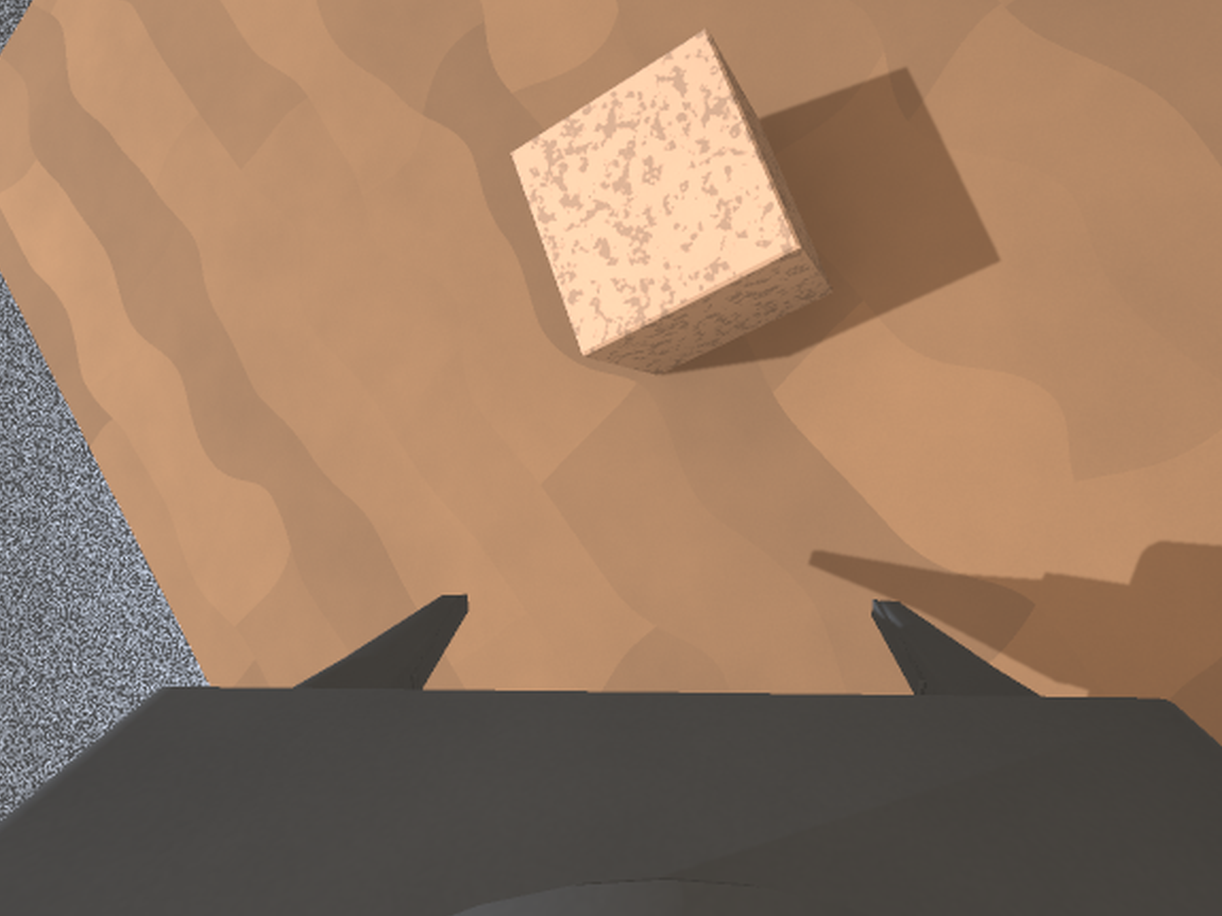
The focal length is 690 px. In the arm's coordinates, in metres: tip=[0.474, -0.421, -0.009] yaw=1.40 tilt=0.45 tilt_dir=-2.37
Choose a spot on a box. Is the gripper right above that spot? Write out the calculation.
Box: pixel (668, 215)
Where the gripper would land: (743, 563)
Gap right in the image: about -0.006 m
Gap up in the image: about 0.091 m
Image right, in the arm's axes = (cos(yaw), sin(yaw)) = (cos(1.40), sin(1.40)) = (0.170, 0.985)
Image up, in the arm's axes = (-sin(yaw), cos(yaw)) = (-0.985, 0.170)
Move = gap right * image right + gap up * image up = -0.006 * (0.170, 0.985) + 0.091 * (-0.985, 0.170) = (-0.091, 0.010) m
Target = tip + move = (0.474, -0.421) + (-0.091, 0.010) = (0.383, -0.411) m
Distance to move = sqrt((-0.091)^2 + 0.010^2) = 0.092 m
Lined up (within 0.02 m)? 0.092 >= 0.02, so no
